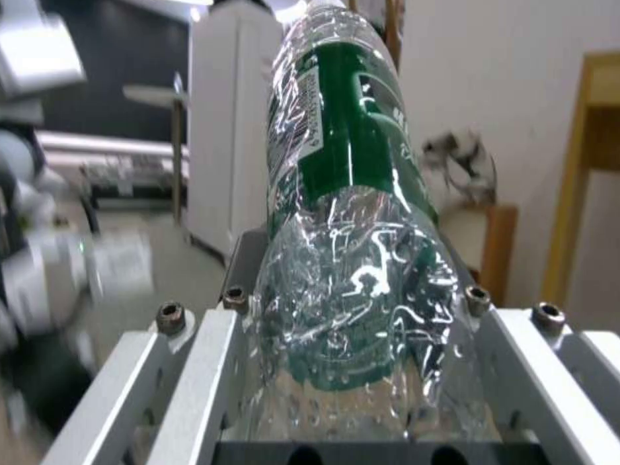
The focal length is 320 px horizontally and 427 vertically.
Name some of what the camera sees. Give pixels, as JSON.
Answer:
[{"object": "bottle", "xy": [348, 260]}]

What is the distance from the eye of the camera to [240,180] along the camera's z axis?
1700 millimetres

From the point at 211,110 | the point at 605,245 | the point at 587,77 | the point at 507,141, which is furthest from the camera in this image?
the point at 211,110

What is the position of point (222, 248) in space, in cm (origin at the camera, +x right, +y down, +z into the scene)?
(-48.4, 6.6, 178.1)

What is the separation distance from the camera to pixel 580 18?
49.31 inches

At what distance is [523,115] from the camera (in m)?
1.406

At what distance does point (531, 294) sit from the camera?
137.0cm

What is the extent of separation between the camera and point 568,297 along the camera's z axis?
128.8 centimetres

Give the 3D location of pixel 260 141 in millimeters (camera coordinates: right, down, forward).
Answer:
(-266, -369, 1745)

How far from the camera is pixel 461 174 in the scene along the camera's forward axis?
109.5cm

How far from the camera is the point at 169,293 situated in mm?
1383

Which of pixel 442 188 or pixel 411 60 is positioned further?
pixel 411 60

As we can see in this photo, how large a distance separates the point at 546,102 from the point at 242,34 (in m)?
1.382

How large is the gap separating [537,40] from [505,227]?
0.667 m

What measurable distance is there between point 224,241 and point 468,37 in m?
1.458

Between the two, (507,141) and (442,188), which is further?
(507,141)

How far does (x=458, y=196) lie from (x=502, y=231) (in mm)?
227

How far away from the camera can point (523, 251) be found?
1.403m
